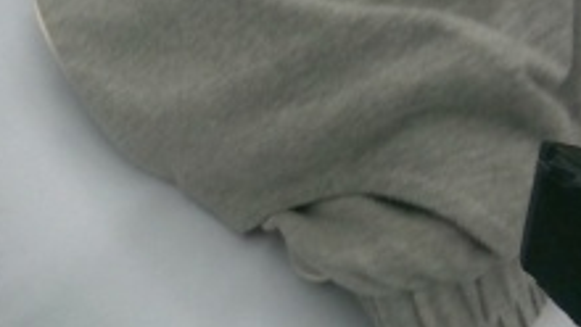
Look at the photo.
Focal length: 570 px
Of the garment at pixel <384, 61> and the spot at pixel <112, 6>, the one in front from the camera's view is the garment at pixel <384, 61>.
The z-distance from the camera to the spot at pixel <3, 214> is 0.202 metres.
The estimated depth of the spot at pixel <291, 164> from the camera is 0.187 metres.
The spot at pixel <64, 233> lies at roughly 0.203 metres from the camera.
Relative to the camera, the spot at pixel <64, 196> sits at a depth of 0.211 metres.
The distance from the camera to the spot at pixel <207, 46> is 0.191 metres.
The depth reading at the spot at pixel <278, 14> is 0.177 metres.
